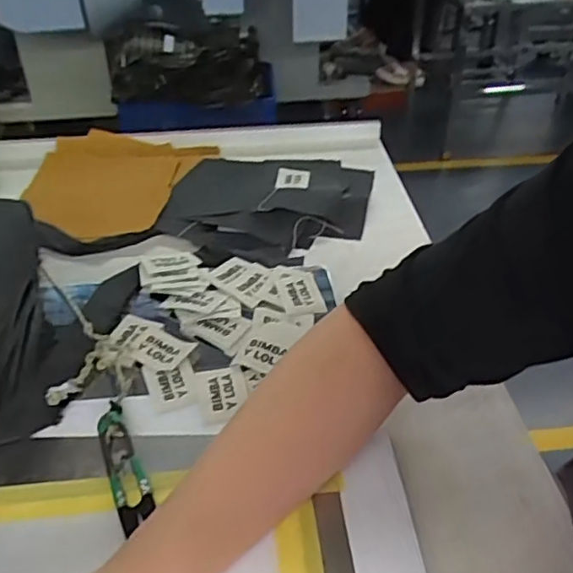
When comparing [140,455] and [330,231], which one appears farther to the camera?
[330,231]

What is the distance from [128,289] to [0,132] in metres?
2.270

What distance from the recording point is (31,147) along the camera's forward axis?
29.25 inches

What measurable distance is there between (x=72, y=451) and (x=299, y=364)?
0.528ft

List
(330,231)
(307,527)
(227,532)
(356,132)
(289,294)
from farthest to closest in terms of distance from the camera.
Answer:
1. (356,132)
2. (330,231)
3. (289,294)
4. (307,527)
5. (227,532)

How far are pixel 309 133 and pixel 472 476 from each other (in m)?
0.509

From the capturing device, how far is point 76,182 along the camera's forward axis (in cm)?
72.2

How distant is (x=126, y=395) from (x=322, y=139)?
1.555 feet

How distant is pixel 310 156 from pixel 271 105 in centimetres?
209.7

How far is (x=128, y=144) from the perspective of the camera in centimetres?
75.0

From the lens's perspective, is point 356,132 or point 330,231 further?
point 356,132

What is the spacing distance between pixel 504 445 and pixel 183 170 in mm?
503

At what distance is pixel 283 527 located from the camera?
36.3 centimetres

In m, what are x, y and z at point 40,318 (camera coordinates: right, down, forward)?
(-0.196, 0.026, 0.504)

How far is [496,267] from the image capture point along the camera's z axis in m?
0.322

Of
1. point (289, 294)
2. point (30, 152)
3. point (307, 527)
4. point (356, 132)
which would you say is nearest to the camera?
point (307, 527)

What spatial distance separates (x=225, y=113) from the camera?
234.2 cm

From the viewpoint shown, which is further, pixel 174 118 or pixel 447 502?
pixel 174 118

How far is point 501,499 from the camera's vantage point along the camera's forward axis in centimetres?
40.5

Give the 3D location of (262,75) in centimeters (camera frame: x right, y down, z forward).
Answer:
(-10.5, -94.2, 280.9)

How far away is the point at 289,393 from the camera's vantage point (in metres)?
0.371

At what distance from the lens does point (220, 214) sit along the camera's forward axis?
650 millimetres

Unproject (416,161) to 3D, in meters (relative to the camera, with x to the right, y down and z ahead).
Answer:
(0.581, -0.558, 2.811)
